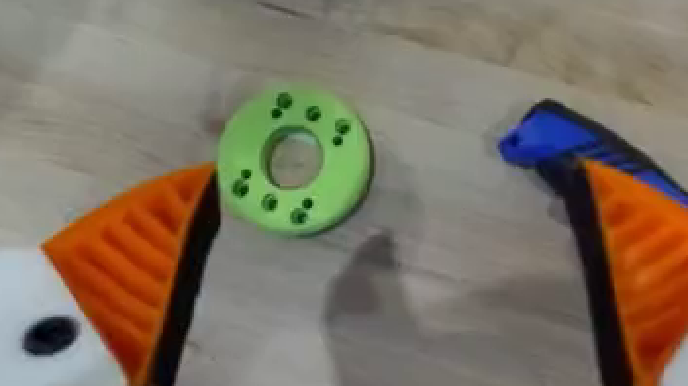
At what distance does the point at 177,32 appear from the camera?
0.461 meters

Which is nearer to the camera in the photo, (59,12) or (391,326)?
(391,326)

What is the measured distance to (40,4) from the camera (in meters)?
0.476

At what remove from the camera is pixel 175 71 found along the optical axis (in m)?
0.457

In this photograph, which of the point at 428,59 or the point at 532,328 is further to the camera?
the point at 428,59

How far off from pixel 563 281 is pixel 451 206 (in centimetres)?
7.6

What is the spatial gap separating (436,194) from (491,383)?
0.110m

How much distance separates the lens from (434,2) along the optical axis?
0.443 meters

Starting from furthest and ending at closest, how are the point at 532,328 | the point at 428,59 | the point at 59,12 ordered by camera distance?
the point at 59,12, the point at 428,59, the point at 532,328

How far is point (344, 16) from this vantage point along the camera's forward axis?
1.473 feet

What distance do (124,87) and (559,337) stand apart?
305 millimetres

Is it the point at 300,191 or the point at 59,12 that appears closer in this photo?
the point at 300,191

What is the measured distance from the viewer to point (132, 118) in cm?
45.6

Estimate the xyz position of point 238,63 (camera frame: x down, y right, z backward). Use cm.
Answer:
(-8.2, -6.7, -45.3)

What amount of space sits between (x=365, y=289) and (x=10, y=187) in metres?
0.232

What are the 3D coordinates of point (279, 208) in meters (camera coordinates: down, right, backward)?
(0.009, -0.037, -0.414)

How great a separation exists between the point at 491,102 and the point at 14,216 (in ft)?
0.991

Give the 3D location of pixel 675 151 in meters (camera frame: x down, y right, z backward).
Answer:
(-0.024, 0.194, -0.411)

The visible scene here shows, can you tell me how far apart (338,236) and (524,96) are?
140 mm

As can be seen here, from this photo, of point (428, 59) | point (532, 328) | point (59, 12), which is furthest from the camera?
point (59, 12)

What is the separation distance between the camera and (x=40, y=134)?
462 mm

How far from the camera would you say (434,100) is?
0.434 meters

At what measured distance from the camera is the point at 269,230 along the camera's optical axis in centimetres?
41.8
